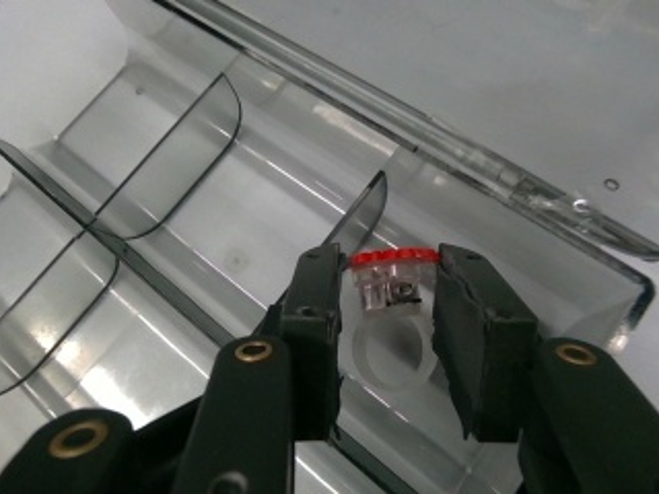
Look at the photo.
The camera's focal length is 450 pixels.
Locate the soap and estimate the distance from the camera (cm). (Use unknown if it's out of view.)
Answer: unknown
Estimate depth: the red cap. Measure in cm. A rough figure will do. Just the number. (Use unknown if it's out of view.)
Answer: 10
